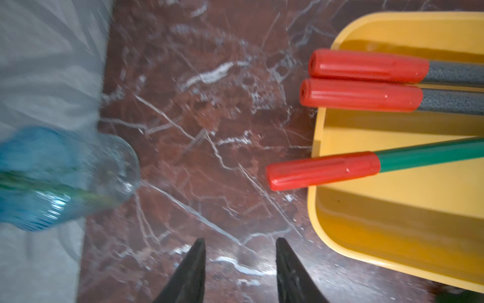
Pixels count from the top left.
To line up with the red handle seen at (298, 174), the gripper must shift right.
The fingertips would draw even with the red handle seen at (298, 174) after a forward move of 0.071 m.
